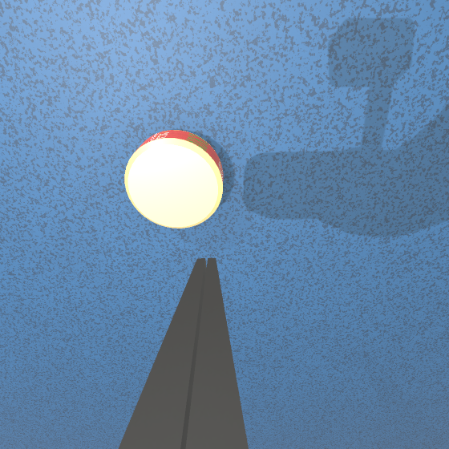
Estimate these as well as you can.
Q: Give the distance from the end effector fingertips to the can at <175, 179>. [cm] A rough figure will do.
A: 13 centimeters
Q: Determine whether pixel <410, 38> is within 31 centimeters of the end-effector fingertips.
A: yep
Q: How far must the end effector move forward until its tips are level with pixel <119, 365>? [cm] A rough figure will do.
A: 16 centimeters
Q: teleop check: sideways distance from claw to pixel <74, 82>? [cm] A rough figure will do.
A: left 12 centimeters
Q: Is pixel <74, 82> still farther away than 10 centimeters along the line the tool tip is pointing?
A: yep
Q: How much do the fingers need to go left or right to get in line with pixel <119, 365>? [cm] A rough figure will do.
A: left 16 centimeters
